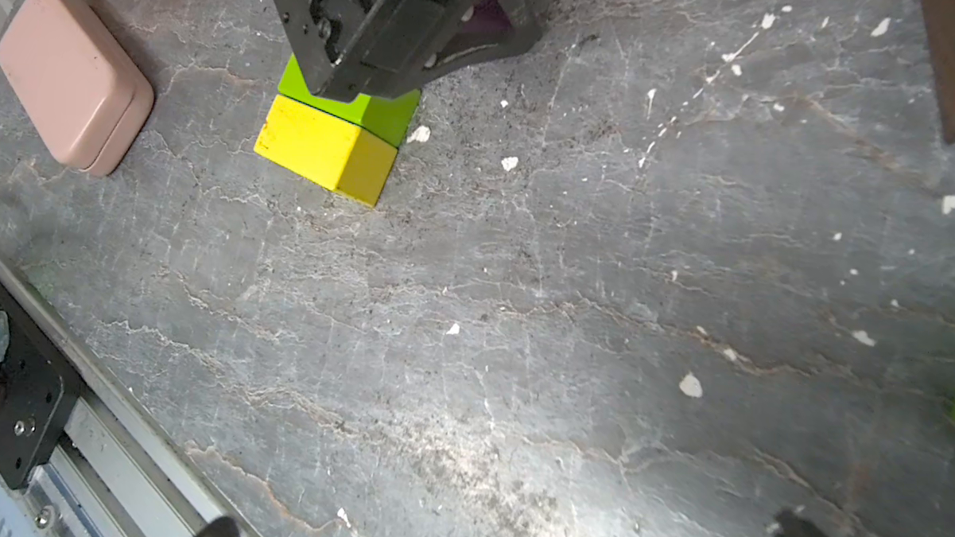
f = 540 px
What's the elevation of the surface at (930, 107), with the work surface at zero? 0 mm.
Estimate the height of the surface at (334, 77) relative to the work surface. 91 mm.
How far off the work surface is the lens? 203 mm.
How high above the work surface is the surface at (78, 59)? 29 mm.
